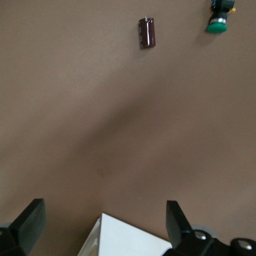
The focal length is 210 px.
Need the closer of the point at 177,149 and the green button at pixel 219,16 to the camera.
the green button at pixel 219,16
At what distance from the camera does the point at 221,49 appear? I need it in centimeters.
44.7 centimeters
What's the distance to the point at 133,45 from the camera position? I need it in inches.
16.9 inches
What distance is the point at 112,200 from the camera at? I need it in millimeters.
513 millimeters
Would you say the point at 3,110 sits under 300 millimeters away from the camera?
no
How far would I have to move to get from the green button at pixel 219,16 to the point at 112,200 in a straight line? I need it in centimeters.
46.5 centimeters
